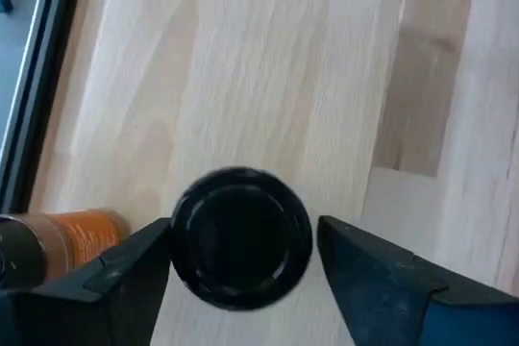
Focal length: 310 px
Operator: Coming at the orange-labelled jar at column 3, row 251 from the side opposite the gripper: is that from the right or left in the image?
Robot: Left
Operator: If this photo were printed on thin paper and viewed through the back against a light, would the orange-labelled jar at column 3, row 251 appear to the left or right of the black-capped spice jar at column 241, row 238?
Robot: Right
